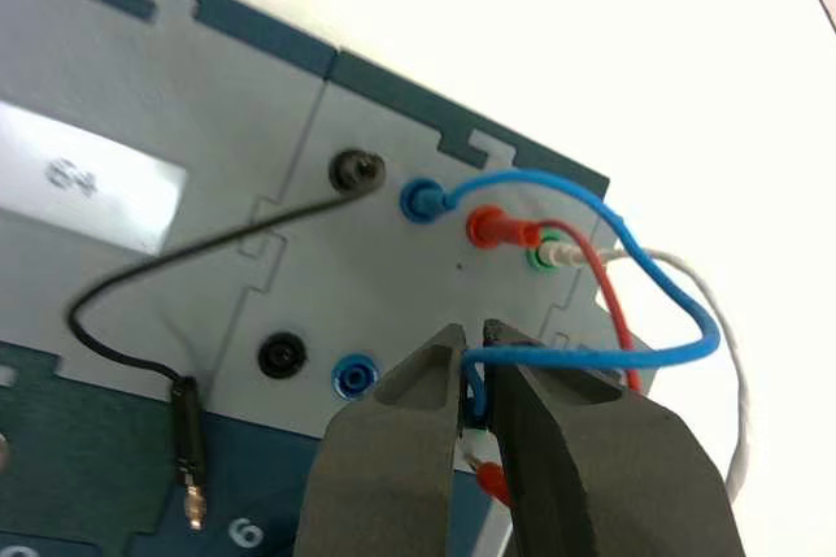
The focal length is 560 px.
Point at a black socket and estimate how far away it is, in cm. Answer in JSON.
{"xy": [282, 355], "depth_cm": 16.1}
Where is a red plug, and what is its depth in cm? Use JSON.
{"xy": [492, 229], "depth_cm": 17.0}
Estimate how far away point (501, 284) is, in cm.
18.2
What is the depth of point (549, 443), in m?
0.083
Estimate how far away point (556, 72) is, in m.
0.252
